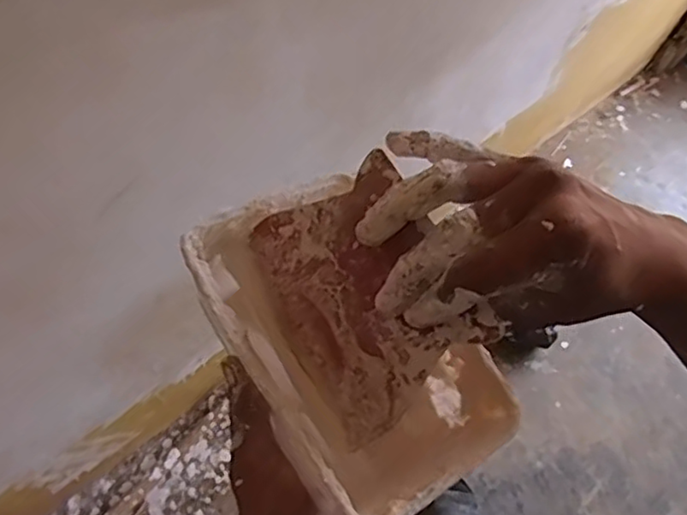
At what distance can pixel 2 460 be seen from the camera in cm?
89.2

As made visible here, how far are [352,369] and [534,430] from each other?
1.19 metres

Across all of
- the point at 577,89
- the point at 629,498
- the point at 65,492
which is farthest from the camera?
the point at 577,89

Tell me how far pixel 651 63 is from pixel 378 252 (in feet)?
5.74

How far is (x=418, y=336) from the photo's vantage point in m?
0.30

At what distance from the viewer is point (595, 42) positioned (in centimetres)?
152.8

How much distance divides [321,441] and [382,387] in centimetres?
4.9

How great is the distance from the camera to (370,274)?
314 millimetres

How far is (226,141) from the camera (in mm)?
701

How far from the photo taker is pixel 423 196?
0.29 m

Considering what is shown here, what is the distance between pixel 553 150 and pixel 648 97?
0.34m

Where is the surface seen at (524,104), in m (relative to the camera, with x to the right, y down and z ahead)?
(0.366, -0.310, 1.272)

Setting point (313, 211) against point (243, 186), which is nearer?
point (313, 211)

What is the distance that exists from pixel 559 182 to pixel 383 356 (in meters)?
0.12

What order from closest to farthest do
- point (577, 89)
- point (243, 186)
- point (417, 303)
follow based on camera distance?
point (417, 303) < point (243, 186) < point (577, 89)

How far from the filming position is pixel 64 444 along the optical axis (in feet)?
3.21

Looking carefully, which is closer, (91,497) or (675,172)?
(91,497)

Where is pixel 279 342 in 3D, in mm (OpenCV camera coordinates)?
(-34, 45, 334)

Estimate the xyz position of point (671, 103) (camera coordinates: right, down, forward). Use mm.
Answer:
(924, -436, 1774)

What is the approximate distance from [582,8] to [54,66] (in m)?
0.93

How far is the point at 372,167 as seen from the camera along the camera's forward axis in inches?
12.27

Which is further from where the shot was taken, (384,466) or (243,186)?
(243,186)

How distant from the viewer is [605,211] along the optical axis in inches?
10.76
